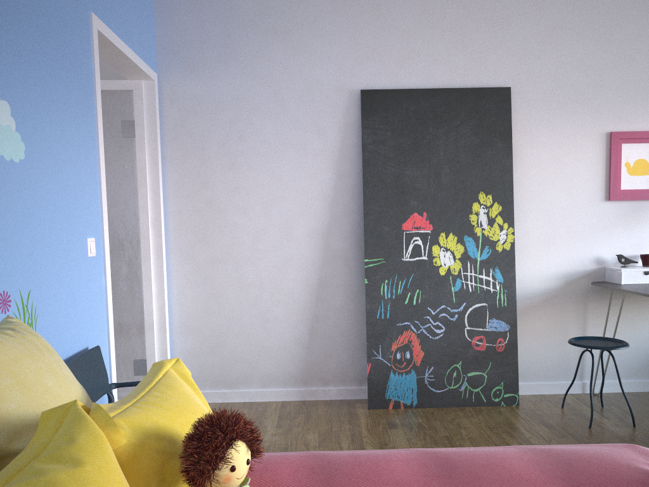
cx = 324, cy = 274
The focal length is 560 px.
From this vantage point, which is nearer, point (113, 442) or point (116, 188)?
point (113, 442)

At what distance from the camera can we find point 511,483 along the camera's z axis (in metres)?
1.50

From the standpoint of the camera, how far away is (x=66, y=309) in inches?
86.7

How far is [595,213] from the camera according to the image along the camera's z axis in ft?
12.1

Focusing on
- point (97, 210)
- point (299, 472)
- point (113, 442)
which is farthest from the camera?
point (97, 210)

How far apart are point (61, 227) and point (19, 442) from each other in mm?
1216

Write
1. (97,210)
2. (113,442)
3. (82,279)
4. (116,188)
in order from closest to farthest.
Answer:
(113,442), (82,279), (97,210), (116,188)

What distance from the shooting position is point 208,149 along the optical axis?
11.8ft

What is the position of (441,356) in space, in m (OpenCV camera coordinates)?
(0.74, 0.52, 3.54)

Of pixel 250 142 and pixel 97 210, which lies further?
pixel 250 142

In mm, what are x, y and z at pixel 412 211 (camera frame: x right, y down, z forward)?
(559, -398, 3549)

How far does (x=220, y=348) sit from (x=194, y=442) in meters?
2.64

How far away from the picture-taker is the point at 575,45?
3.58 meters

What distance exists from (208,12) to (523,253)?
2537 millimetres

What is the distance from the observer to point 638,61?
3.60 m

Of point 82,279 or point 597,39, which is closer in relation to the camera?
point 82,279

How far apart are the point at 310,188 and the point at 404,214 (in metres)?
0.63

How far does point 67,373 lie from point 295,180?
95.0 inches

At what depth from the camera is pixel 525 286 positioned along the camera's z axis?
3712 mm

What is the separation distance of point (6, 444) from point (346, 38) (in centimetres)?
315

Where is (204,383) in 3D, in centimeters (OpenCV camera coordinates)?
(-80, 72, 373)

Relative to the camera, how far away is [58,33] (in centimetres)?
218

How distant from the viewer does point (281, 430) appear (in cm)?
321
